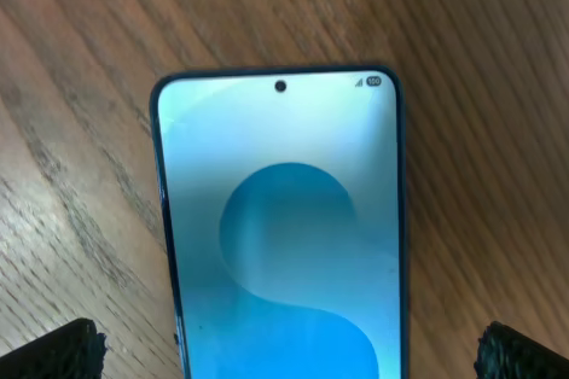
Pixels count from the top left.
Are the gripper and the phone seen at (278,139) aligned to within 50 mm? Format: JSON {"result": true}
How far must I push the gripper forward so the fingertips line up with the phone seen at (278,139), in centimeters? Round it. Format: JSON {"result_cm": 4}
